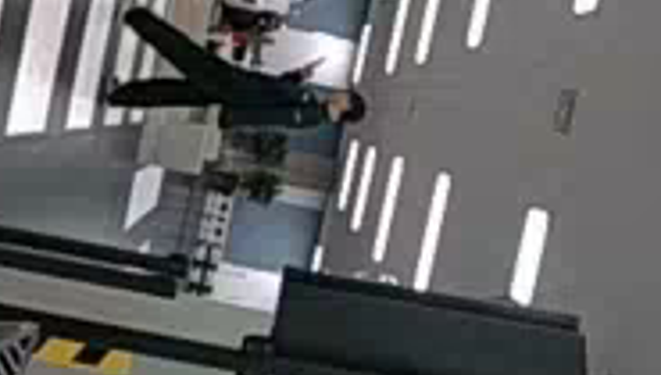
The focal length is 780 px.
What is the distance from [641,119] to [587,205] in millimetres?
530

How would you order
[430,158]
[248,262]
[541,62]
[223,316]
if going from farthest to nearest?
[248,262] → [430,158] → [541,62] → [223,316]

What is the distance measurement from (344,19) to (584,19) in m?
5.747

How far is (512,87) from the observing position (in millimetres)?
5018

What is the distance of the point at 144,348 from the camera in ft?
5.165

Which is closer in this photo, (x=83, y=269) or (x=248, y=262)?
(x=83, y=269)

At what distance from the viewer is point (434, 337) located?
170.0 centimetres

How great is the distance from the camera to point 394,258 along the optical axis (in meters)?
6.810

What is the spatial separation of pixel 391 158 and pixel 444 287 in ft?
7.861

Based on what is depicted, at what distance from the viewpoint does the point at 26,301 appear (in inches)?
95.44

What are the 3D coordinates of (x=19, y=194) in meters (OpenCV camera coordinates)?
(-1.284, 0.028, 3.154)

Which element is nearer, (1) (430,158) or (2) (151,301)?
(2) (151,301)

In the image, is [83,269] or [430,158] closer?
[83,269]

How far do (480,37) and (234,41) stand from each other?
288.3 cm

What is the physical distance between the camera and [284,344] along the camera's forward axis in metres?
1.640

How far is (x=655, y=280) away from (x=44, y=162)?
2.595 metres

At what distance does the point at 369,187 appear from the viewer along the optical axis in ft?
26.713

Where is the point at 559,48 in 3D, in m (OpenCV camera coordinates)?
(1.286, -0.792, 4.363)

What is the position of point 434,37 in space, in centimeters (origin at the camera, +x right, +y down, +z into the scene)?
(93.5, -137.2, 699.7)

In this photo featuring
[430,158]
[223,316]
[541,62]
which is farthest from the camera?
[430,158]

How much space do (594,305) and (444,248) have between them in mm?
2241

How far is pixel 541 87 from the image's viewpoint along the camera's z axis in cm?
453.1

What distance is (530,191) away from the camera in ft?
14.409
